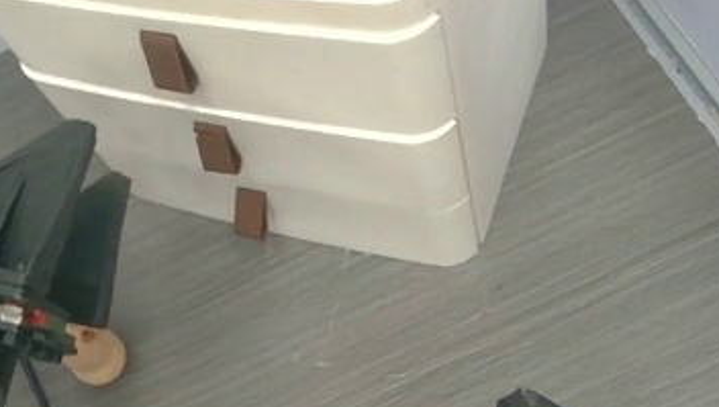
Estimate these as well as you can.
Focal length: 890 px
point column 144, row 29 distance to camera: 42.6 centimetres
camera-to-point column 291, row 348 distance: 56.8 centimetres
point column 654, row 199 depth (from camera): 57.1 centimetres
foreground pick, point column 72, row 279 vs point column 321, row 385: point column 72, row 279
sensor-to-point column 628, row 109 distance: 60.3 centimetres
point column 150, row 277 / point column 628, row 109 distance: 33.9 centimetres
